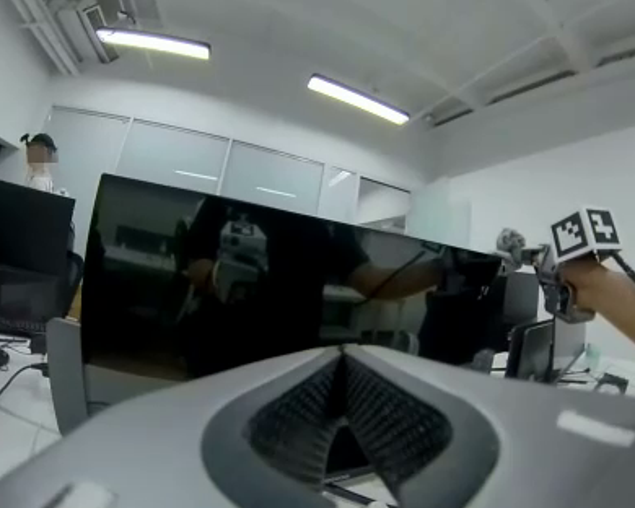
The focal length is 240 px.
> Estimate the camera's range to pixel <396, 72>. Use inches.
100.6in
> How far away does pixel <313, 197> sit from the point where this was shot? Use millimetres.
2896mm
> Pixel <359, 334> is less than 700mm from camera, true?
yes
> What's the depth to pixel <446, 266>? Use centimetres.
33.4cm
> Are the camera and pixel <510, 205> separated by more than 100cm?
yes
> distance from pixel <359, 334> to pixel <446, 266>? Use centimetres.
16.7cm
